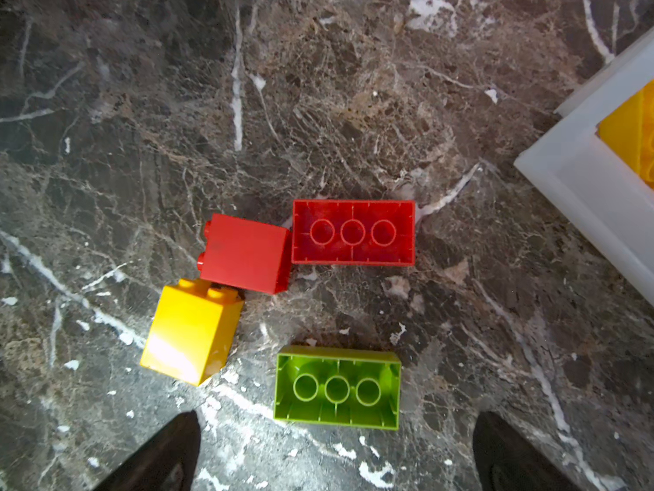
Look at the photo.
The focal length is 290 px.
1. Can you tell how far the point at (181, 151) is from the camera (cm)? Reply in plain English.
The image puts the point at (181, 151) at a depth of 18.5 cm.
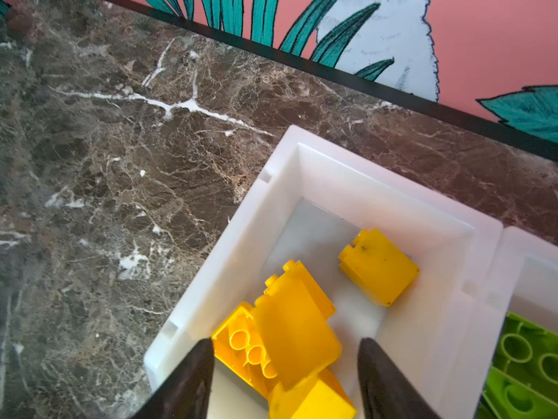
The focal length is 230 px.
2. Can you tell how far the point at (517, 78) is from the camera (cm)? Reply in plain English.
The image puts the point at (517, 78) at a depth of 19.8 cm.
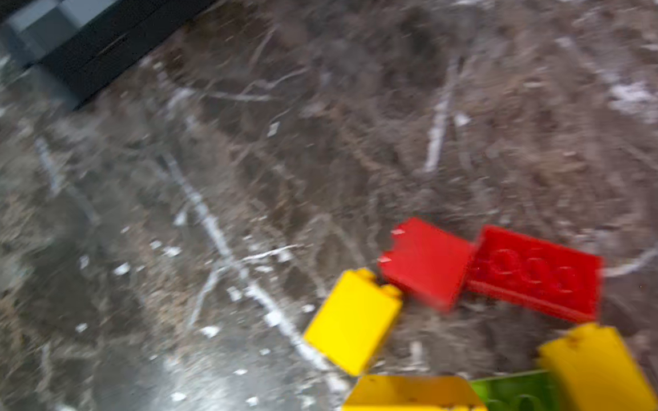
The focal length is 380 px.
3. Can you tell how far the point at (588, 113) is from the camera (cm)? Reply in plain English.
The image puts the point at (588, 113) at a depth of 22.8 cm.
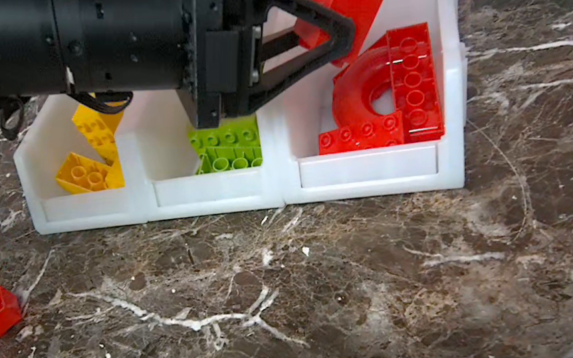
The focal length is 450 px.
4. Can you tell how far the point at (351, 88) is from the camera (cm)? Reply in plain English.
The image puts the point at (351, 88) at a depth of 38.1 cm.
